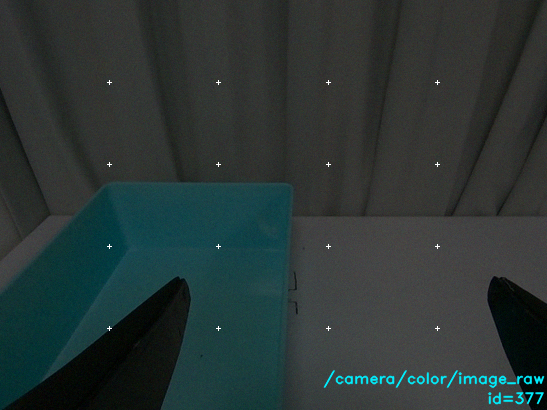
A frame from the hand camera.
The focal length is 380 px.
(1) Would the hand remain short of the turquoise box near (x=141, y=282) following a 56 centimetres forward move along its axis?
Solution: no
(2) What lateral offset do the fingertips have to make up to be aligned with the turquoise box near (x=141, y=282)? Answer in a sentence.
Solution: Measured left/right from the fingertips, the turquoise box near (x=141, y=282) sits 20.4 centimetres to the left.
